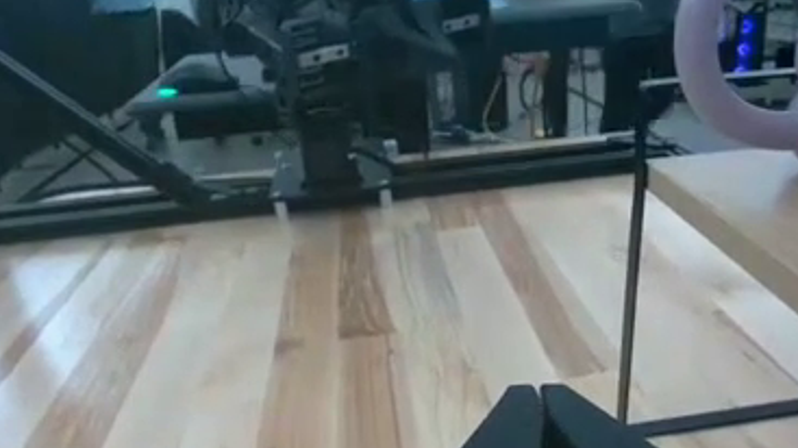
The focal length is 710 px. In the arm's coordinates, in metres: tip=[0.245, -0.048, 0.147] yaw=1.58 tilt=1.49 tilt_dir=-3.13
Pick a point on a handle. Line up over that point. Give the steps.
Handle: pixel (699, 5)
Where the gripper would land: below the image
Offset right in the image ≈ 0.066 m
Offset up in the image ≈ 0.158 m
Image right, in the arm's axes = (cos(yaw), sin(yaw)) = (cos(1.58), sin(1.58)) = (-0.009, 1.000)
Image up, in the arm's axes = (-sin(yaw), cos(yaw)) = (-1.000, -0.009)
Move = offset right × image right + offset up × image up = 0.066 × (-0.009, 1.000) + 0.158 × (-1.000, -0.009) = (-0.159, 0.065) m
Goal = tip + move = (0.245, -0.048) + (-0.159, 0.065) = (0.086, 0.017) m
Distance to move = √((-0.159)² + 0.065²) = 0.172 m
Lined up to begin with (within 0.02 m)? 0.172 ≥ 0.02, so no
